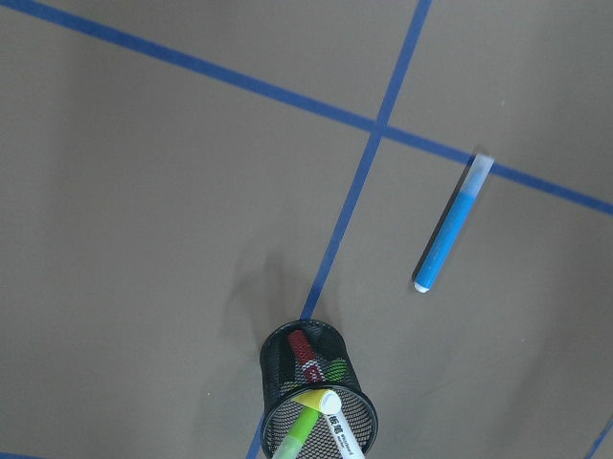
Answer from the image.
**Question:** Give me the depth of the spot at column 282, row 94. I need it in centimetres. A rough figure will do. Answer in a sentence.
**Answer:** The distance from the camera to the spot at column 282, row 94 is 34 centimeters.

**Question:** Which one is farther, camera-wise: the spot at column 515, row 155 or the spot at column 559, row 400? Answer in a sentence.
**Answer:** For the spot at column 515, row 155 versus the spot at column 559, row 400, the deeper object is the spot at column 559, row 400.

**Question:** Between the spot at column 221, row 219 and the spot at column 515, row 155, how far is it in centimetres? A rough figure will do. Answer in a sentence.
**Answer:** As the crow flies, the spot at column 515, row 155 to the spot at column 221, row 219 is 26 centimeters.

**Question:** Tell me the distance from the camera to the spot at column 221, row 219. I need it in centimetres. A rough figure will do. Answer in a sentence.
**Answer:** The spot at column 221, row 219 is at a depth of 37 centimeters.

**Question:** I'd like to know the distance between the spot at column 282, row 94 and the spot at column 167, row 101. I need it in centimetres. A rough figure will do. Answer in a sentence.
**Answer:** As the crow flies, the spot at column 282, row 94 to the spot at column 167, row 101 is 9 centimeters.

